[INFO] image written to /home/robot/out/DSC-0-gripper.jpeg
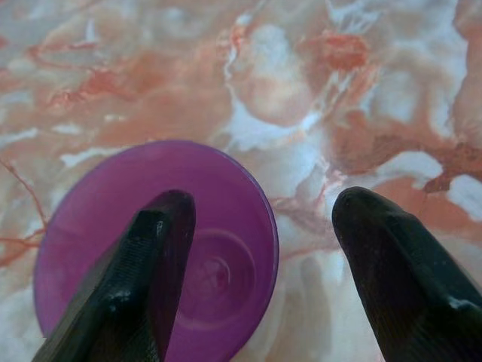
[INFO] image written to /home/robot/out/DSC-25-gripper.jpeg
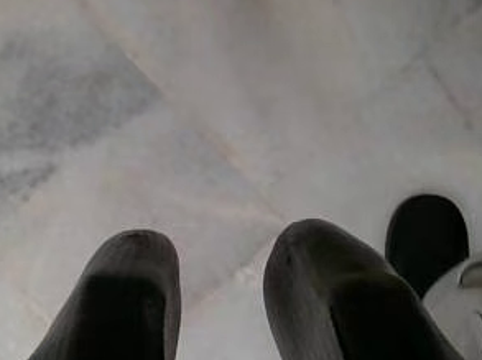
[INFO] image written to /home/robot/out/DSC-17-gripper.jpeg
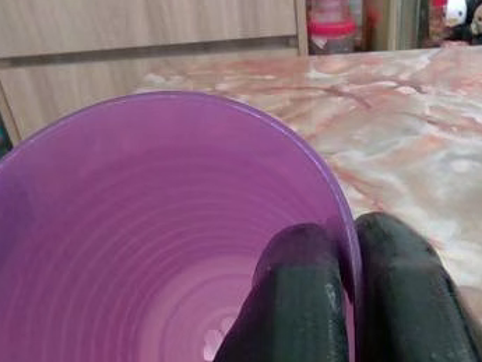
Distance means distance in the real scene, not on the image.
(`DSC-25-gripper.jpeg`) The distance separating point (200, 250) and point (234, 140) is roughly 11.5 cm.
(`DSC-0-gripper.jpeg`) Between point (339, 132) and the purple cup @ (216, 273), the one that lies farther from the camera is point (339, 132).
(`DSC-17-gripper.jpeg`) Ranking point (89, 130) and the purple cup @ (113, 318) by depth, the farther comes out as the purple cup @ (113, 318).
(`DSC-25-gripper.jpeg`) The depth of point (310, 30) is 65.8 cm.
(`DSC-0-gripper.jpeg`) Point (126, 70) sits 24.6 cm from the camera.
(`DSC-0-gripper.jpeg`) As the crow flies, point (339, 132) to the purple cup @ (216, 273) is 11.6 cm.
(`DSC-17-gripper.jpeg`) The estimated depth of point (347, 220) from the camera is 8.7 cm.
